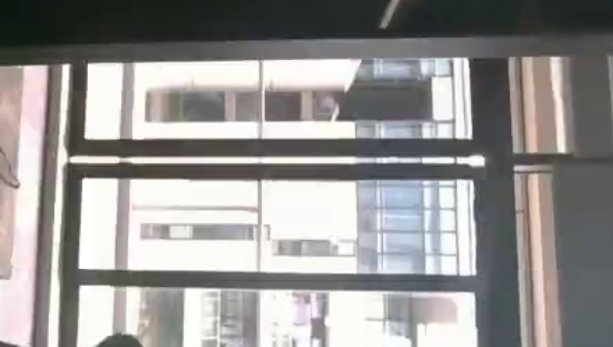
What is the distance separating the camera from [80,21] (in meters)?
0.453

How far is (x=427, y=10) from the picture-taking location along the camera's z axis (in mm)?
473

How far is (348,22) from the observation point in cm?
46.7

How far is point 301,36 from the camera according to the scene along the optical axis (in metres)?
0.468

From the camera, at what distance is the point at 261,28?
18.34 inches

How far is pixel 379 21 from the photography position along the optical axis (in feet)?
1.537
